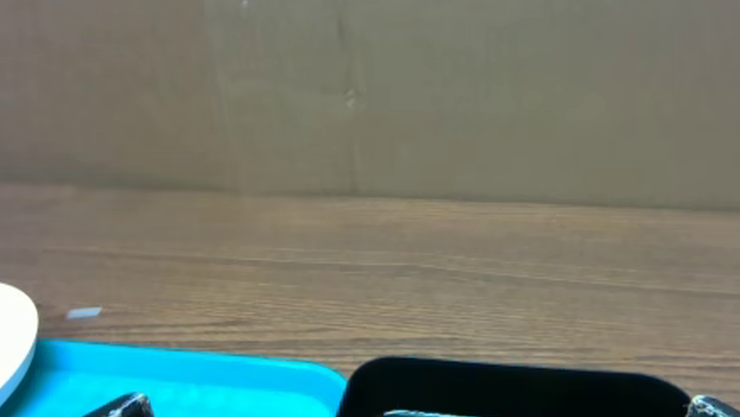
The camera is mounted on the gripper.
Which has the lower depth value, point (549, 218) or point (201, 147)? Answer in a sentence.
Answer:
Of point (549, 218) and point (201, 147), the shallower in depth is point (549, 218).
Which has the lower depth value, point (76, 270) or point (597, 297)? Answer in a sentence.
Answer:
Of point (76, 270) and point (597, 297), the shallower in depth is point (597, 297).
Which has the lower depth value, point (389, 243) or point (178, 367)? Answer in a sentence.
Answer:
Of point (389, 243) and point (178, 367), the shallower in depth is point (178, 367).
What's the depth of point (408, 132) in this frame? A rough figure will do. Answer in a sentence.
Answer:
The range from the camera to point (408, 132) is 61 cm.
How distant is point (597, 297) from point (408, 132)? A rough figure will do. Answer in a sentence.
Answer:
The vector from point (408, 132) to point (597, 297) has a length of 27 cm.
